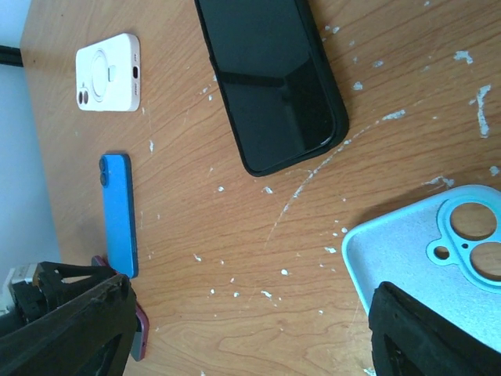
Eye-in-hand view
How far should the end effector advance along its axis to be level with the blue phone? 24.9 cm
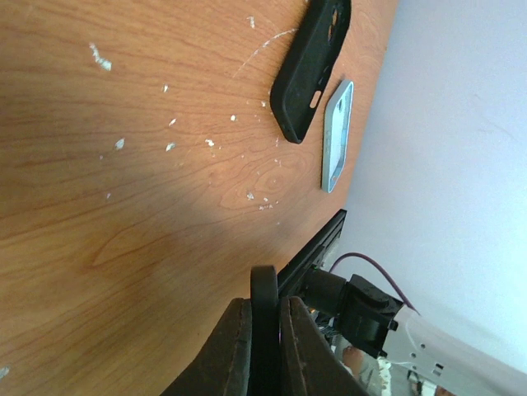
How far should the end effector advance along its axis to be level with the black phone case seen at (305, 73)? 22.2 cm
